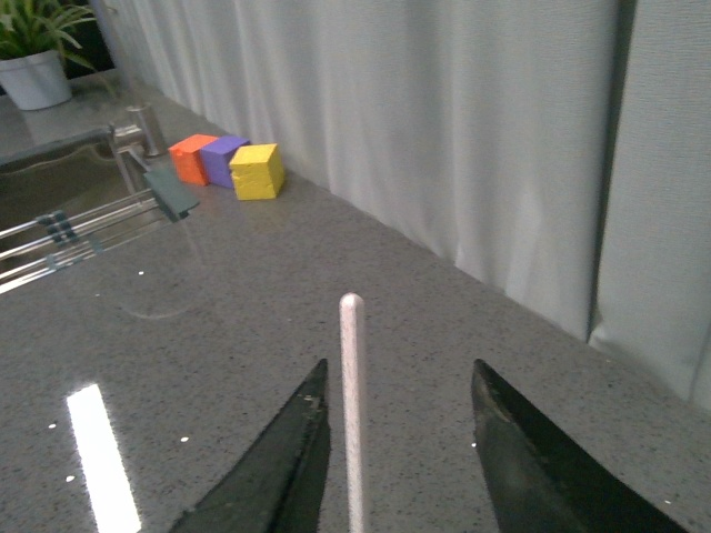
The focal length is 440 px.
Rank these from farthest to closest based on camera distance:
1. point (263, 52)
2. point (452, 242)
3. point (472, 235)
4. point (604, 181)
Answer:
point (263, 52), point (452, 242), point (472, 235), point (604, 181)

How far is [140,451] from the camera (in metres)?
0.349

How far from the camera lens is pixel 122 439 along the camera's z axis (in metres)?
0.361

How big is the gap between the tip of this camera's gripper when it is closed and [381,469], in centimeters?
24.7

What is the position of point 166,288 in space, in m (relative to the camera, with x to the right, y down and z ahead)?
(-0.226, 0.019, 0.525)

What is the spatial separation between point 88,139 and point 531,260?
969 millimetres

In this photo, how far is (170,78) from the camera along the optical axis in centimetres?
103.6

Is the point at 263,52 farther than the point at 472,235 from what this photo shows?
Yes

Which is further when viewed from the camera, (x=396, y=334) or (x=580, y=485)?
(x=396, y=334)

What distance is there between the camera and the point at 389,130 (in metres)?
0.471

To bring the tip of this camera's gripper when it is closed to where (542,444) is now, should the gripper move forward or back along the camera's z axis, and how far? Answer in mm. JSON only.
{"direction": "back", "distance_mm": 27}

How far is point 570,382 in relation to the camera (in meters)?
0.358

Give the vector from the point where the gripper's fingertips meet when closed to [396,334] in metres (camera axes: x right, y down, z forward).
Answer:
(0.030, 0.037, 0.321)

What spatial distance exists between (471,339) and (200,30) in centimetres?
70.5

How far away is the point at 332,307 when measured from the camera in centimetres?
46.1

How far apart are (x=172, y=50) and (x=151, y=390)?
0.813m

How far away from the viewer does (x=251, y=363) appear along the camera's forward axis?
1.348 ft

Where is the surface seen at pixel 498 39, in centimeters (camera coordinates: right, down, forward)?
(10.7, -17.5, 33.0)

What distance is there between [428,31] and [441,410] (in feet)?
1.046

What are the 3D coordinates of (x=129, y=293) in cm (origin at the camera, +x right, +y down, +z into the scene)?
(-27.0, 2.6, 52.4)

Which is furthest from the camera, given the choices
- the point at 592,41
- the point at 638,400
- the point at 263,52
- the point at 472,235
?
the point at 263,52

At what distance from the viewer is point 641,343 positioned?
1.101ft

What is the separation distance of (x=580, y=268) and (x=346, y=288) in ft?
0.763

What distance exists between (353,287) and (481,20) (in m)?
0.275

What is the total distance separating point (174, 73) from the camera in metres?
0.997

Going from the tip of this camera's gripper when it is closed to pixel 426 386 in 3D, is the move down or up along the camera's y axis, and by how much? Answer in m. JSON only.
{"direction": "down", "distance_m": 0.074}

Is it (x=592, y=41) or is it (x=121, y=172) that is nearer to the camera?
(x=592, y=41)
